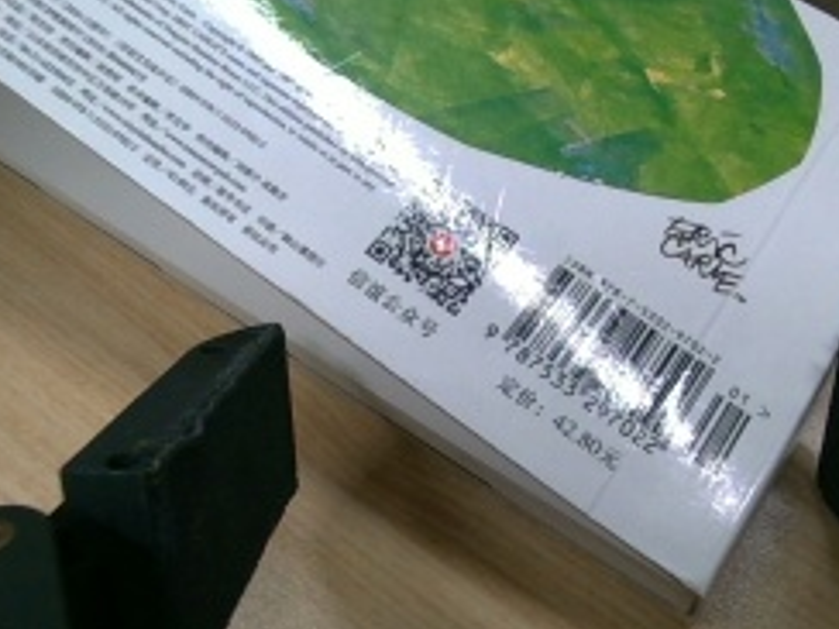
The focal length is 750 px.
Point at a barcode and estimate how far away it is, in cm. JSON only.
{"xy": [579, 335], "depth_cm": 8.9}
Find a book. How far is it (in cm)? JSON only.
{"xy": [538, 159], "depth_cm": 9.7}
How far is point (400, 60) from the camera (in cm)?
10.3
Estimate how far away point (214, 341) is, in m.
0.08
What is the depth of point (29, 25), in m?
0.11
